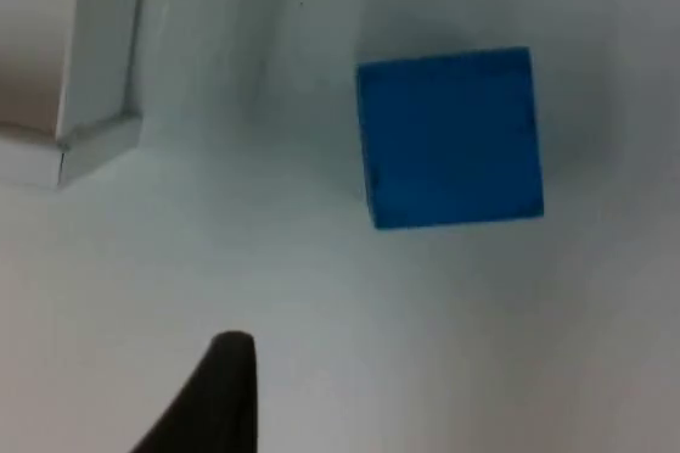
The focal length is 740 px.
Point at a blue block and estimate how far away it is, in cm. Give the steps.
Location: (449, 138)
Opposite edges: (361, 147), (537, 131)
Size in the image = √((537 - 361)² + (147 - 131)²) = 177 px
Real size ≈ 4.9 cm
Depth = focal length · real size / size in the image = 740 · 4.9 / 177 = 20.5 cm
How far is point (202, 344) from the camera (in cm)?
27.1
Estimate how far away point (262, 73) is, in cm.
26.2
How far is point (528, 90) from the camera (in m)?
0.21
